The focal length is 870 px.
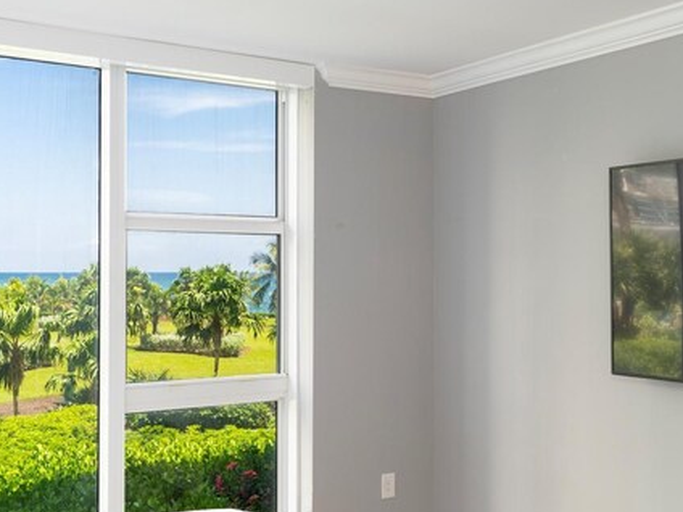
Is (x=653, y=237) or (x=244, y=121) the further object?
(x=244, y=121)

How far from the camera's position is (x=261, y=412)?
4.11 meters

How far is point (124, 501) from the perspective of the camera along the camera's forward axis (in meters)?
3.71

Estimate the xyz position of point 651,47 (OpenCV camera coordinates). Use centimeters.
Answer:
(120, -81, 344)

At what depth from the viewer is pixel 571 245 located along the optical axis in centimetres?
376

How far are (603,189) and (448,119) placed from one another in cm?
103

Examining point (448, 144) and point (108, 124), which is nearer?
point (108, 124)

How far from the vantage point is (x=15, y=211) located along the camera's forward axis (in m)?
3.49

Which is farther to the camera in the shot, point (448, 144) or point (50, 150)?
point (448, 144)

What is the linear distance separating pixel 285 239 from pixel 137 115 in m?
0.91

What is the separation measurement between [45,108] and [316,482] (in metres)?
2.07

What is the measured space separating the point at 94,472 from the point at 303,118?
1.86 m

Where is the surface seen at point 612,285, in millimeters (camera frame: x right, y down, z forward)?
(1063, 117, 3466)

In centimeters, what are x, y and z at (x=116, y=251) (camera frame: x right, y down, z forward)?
(-95, -2, 366)

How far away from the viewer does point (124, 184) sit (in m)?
3.71

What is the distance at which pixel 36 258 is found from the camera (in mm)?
3535

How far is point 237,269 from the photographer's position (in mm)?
4064

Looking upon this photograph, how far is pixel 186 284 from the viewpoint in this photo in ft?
12.8

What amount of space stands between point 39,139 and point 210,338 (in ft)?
3.81

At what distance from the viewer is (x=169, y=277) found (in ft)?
12.7

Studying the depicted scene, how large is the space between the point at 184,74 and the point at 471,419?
2.11 m
